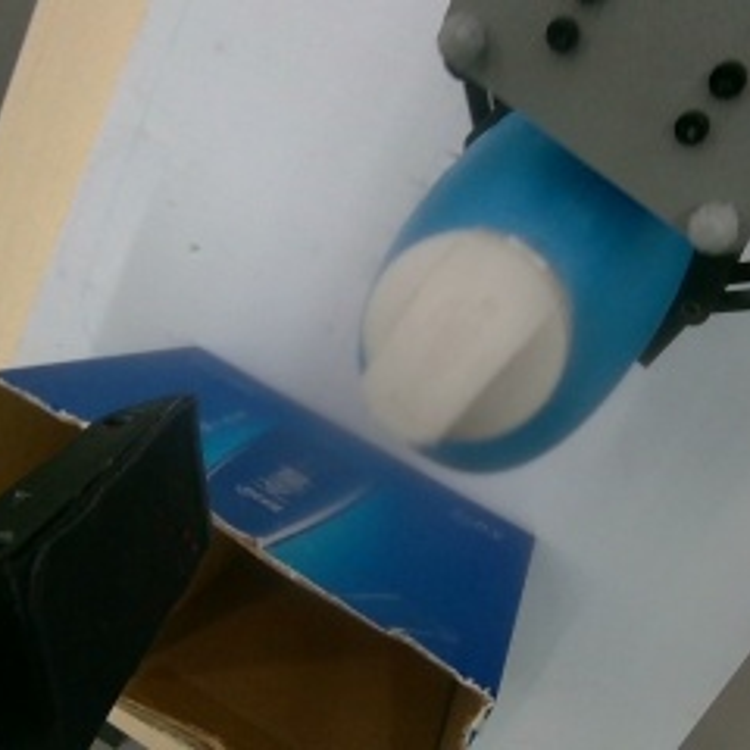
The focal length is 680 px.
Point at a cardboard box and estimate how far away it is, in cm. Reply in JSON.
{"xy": [332, 645], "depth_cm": 38.0}
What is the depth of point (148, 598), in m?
0.080
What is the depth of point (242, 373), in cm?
43.1
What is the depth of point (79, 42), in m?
0.437
